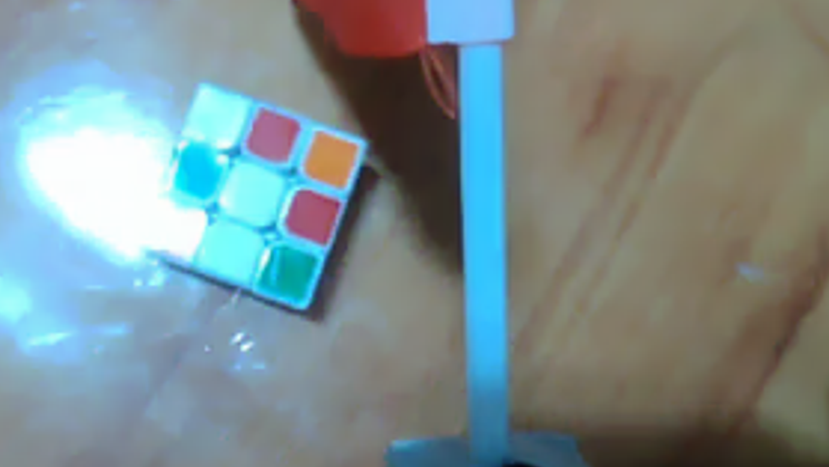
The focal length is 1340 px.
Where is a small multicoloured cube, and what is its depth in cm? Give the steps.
Location: (265, 168)
Edge pixels: (223, 280), (287, 110)
Size in pixels = sqrt((287 - 223)^2 + (280 - 110)^2) = 182 px
Real size ≈ 5.7 cm
Distance from the camera = focal length * real size / size in pixels = 1340 * 5.7 / 182 = 42.0 cm
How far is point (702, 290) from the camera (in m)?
0.459
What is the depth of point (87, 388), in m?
0.455
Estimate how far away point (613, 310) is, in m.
0.458
